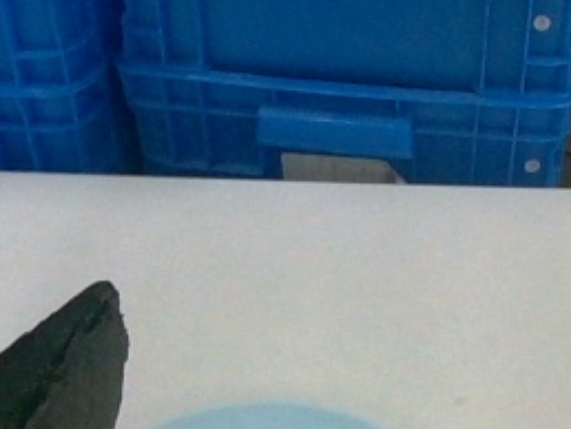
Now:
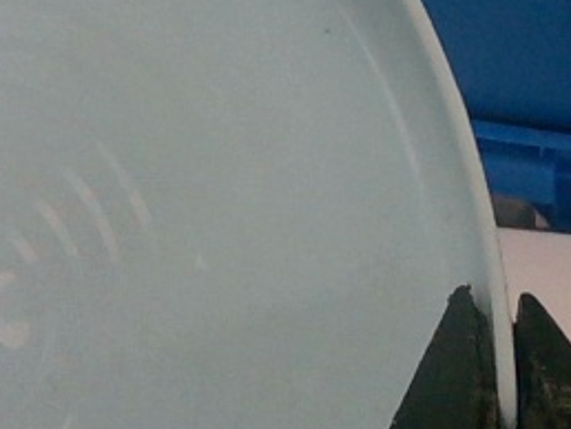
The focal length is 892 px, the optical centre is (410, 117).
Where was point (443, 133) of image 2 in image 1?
moved
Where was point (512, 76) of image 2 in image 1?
[366, 33]
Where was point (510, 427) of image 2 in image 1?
on the gripper
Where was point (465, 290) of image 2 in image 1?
on the gripper
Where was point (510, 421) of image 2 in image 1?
on the gripper
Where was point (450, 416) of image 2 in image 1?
on the gripper
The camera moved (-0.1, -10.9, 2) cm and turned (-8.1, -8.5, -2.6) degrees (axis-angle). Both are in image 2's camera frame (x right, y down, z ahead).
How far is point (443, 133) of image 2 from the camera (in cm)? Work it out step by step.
Same point in image 1: it moved, so can't triangulate
Depth ≈ 9.2 cm
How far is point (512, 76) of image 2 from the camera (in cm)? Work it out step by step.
Same point in image 1: (366, 33)
Lens distortion: small
Corrected for the turn = (366, 33) rotated by (8.1, 8.5, 2.6) degrees = (506, -97)
Disparity in y = -97 - 76 = -173 px
Pixels from centre = -97 - 117 = -214 px
Depth = (focal length * move down - pixels from centre * move ahead) / disparity = (892 * (-10.9) - (-214) * 2) / (-173) = (-9722.8 - (-428)) / (-173) = -9294.8 / (-173) = 53.7 cm
